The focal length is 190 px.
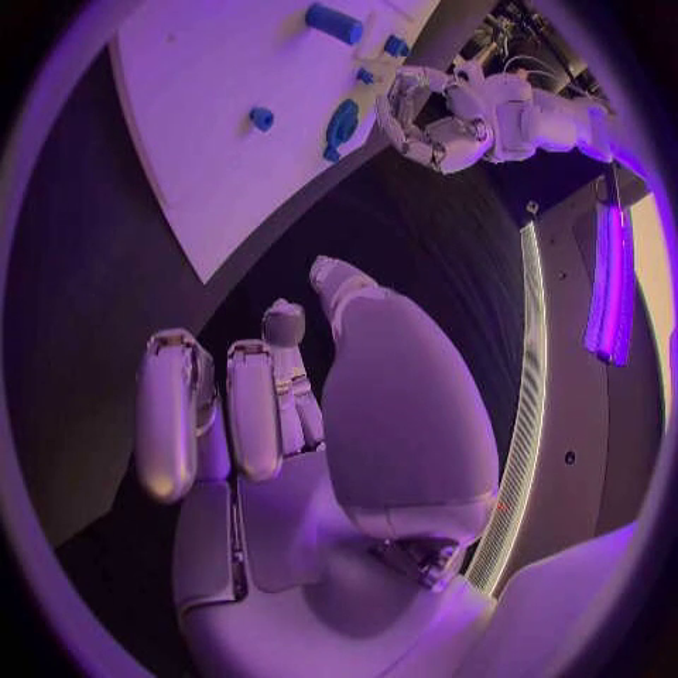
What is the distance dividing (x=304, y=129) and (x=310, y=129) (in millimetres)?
12

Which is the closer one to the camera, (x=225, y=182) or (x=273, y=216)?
(x=225, y=182)

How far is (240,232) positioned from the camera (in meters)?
0.20

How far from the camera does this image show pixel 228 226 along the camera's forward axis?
0.549ft

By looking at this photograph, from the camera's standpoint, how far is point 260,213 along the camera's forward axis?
210 mm

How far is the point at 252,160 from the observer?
0.438 ft

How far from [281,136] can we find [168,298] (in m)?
0.17

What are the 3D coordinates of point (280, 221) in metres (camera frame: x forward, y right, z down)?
(0.278, -0.087, -0.152)

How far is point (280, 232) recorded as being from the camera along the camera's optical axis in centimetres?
30.7

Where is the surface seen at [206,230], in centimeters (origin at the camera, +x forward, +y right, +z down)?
(14.1, -11.8, -8.0)

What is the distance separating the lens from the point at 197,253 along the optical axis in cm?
14.6

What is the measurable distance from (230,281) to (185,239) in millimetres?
138

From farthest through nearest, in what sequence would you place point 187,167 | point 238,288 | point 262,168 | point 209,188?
1. point 238,288
2. point 262,168
3. point 209,188
4. point 187,167

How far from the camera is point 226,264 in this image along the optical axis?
8.60 inches

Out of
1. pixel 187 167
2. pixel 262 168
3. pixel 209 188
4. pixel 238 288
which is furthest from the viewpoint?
pixel 238 288

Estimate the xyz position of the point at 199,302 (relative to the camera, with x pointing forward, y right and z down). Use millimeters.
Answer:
(209, -175, -37)

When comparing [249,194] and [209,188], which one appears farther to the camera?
[249,194]

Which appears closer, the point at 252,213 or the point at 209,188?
the point at 209,188

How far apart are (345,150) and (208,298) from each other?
0.31 metres

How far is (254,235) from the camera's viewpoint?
0.24 m

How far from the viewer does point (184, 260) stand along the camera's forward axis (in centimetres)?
14.2

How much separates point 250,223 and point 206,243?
69 mm

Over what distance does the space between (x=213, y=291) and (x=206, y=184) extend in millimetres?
143
